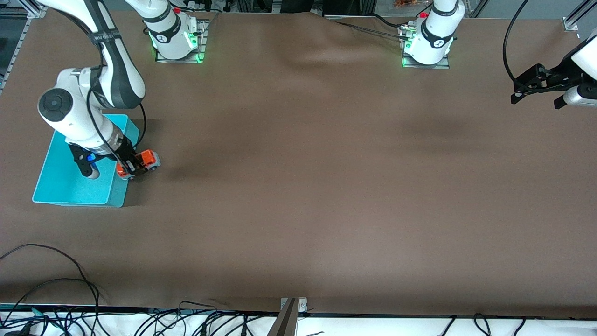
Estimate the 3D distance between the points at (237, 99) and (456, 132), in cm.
84.9
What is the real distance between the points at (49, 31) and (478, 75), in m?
1.81
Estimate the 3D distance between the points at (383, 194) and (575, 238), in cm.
65.8
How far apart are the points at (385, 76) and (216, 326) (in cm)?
108.7
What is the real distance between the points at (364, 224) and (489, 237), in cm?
42.4
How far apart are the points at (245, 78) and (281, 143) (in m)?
0.32
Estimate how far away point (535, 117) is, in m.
1.18
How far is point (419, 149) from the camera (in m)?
1.13
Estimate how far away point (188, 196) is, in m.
1.07
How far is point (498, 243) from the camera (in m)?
1.02
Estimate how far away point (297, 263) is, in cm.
100.3
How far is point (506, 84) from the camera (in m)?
1.22
